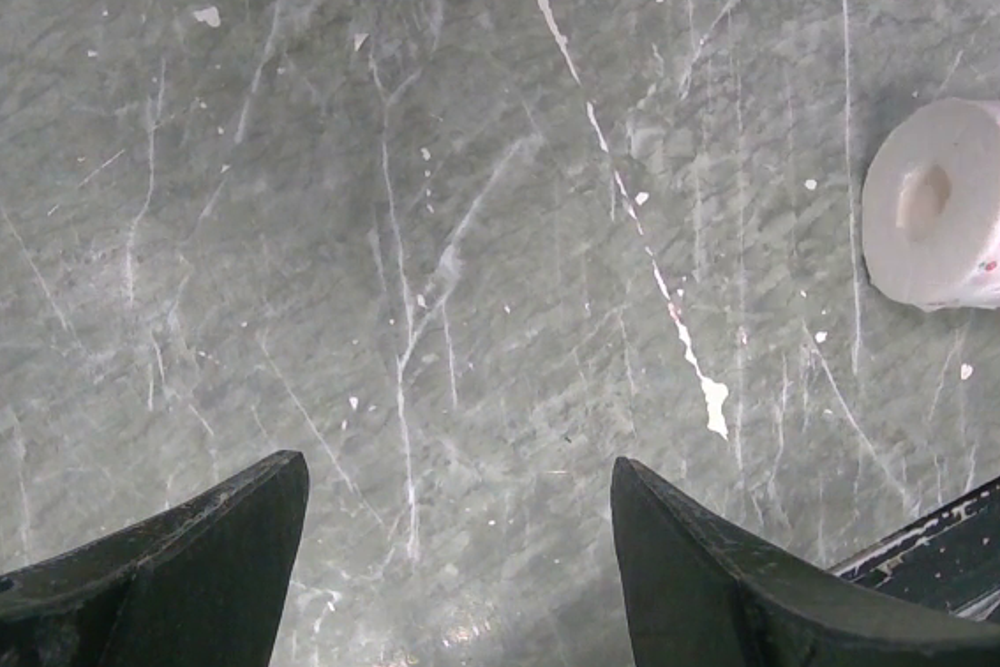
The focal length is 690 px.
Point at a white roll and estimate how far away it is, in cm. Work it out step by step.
Location: (955, 189)
Edge pixels: (956, 99), (956, 306)
Span in the image = 306 - 99 = 207 px
Actual span ≈ 10.9 cm
Distance = focal length · actual span / span in the image = 690 · 10.9 / 207 = 36.3 cm
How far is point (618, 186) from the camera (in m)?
0.41
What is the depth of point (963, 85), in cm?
44.6
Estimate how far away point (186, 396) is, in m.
0.36
